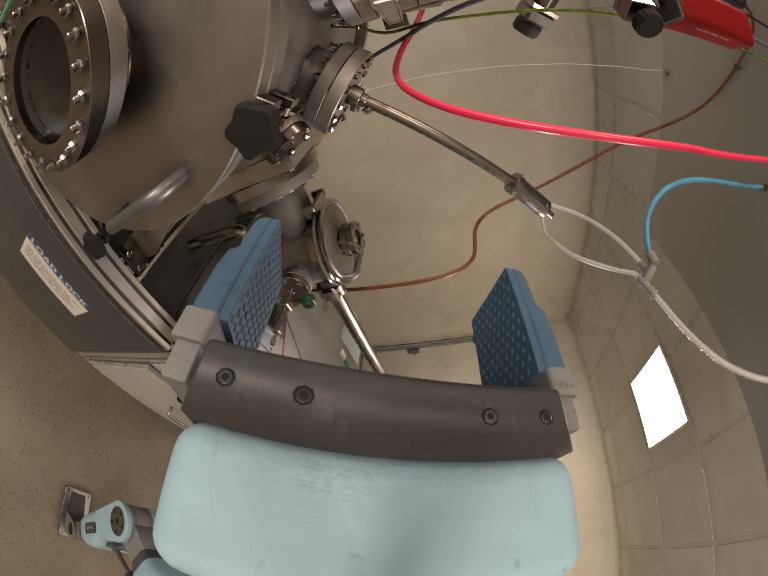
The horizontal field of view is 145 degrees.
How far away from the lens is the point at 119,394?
0.91 m

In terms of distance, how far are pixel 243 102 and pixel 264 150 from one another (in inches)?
1.64

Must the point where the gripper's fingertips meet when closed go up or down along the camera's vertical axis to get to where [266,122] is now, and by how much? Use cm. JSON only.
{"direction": "up", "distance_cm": 11.3}

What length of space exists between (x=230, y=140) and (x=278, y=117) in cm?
4.2

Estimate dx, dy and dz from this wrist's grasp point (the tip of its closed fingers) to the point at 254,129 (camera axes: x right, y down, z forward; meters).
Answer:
(-0.097, -0.111, 0.055)

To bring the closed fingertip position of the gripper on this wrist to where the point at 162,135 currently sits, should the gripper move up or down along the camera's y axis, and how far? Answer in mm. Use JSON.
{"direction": "up", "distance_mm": 146}

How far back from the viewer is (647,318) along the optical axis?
1.49 m

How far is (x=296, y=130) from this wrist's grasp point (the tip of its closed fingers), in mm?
283

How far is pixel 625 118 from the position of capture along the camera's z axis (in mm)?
1269

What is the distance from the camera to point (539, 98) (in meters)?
1.63

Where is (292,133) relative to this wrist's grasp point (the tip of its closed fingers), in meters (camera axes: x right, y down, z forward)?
(-0.111, -0.178, 0.185)

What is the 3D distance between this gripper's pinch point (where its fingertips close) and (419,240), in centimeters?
255.3

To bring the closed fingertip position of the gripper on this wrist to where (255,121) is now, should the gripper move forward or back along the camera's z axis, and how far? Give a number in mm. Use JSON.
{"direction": "forward", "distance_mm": 51}

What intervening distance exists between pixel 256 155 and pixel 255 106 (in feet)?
0.13

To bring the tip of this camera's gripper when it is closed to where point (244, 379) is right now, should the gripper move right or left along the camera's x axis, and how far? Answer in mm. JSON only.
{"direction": "left", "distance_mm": 32}

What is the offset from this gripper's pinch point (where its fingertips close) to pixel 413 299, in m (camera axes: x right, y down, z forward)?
(0.309, 0.126, 3.050)

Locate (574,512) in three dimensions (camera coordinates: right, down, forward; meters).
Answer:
(0.045, 0.053, 0.048)

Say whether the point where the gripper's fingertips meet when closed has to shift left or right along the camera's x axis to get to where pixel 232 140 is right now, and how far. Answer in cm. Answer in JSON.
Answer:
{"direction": "left", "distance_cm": 11.8}

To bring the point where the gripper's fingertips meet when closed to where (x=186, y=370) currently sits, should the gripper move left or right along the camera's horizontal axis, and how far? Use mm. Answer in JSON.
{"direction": "left", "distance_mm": 51}

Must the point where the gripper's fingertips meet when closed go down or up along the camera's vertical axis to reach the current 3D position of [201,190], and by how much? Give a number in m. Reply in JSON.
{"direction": "up", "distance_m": 0.096}
